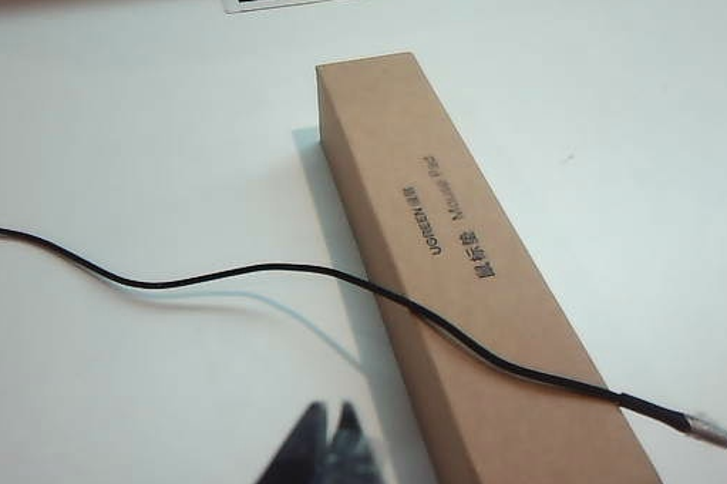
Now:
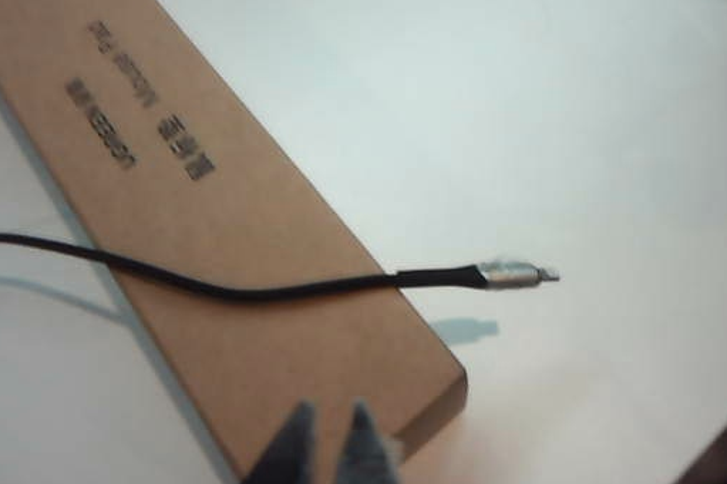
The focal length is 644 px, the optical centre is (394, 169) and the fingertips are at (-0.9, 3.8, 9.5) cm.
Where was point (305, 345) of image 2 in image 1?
[543, 418]
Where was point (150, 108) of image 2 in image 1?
[456, 221]
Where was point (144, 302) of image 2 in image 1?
[432, 345]
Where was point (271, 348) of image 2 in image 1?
[517, 410]
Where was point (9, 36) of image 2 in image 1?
[373, 145]
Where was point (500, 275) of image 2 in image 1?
[701, 427]
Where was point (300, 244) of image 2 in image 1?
[548, 346]
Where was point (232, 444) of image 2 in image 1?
[480, 468]
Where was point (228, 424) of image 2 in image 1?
[478, 451]
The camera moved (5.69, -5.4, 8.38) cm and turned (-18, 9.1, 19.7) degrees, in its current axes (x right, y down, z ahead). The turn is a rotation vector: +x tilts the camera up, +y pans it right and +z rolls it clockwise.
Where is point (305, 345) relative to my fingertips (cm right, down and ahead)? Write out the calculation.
Same point in image 1: (543, 418)
Lens distortion: small
With the camera's turn undone = (543, 418) rotated by (18, -9.1, -19.7) degrees = (470, 162)
Disparity in y = 162 − 345 = -183 px
Pixels from centre = 162 − 169 = -7 px
Depth = (focal length × move down − pixels from centre × move ahead) / disparity = (644 × (-5.4) − (-7) × 8.38) / (-183) = (-3477.6 − (-58.66)) / (-183) = -3418.94 / (-183) = 18.7 cm
Right of the camera = (x − centre x) × depth / focal length = (305 − 394) × 18.7 / 644 = -2.6 cm
Down from the camera = (y − centre y) × depth / focal length = (345 − 169) × 18.7 / 644 = 5.1 cm
Offset = (right, down, depth) − fingertips = (-2.6, 5.1, 18.7) − (-0.9, 3.8, 9.5) = (-1.7, 1.3, 9.2) cm
Between the fingers? no
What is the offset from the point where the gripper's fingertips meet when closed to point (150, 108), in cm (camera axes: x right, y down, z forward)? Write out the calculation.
Same point in image 1: (456, 221)
Lens distortion: small
With the camera's turn undone = (456, 221) rotated by (18, -9.1, -19.7) degrees = (334, 13)
Disparity in x = 334 − 150 = 184 px
Pixels from centre = 334 − 394 = -60 px
Depth = (focal length × move right − pixels from centre × move ahead) / disparity = (644 × 5.69 − (-60) × 8.38) / 184 = (3664.36 − (-502.8)) / 184 = 4167.16 / 184 = 22.6 cm
Right of the camera = (x − centre x) × depth / focal length = (150 − 394) × 22.6 / 644 = -8.6 cm
Down from the camera = (y − centre y) × depth / focal length = (108 − 169) × 22.6 / 644 = -2.1 cm
Offset = (right, down, depth) − fingertips = (-8.6, -2.1, 22.6) − (-0.9, 3.8, 9.5) = (-7.7, -5.9, 13.1) cm
Between the fingers? no
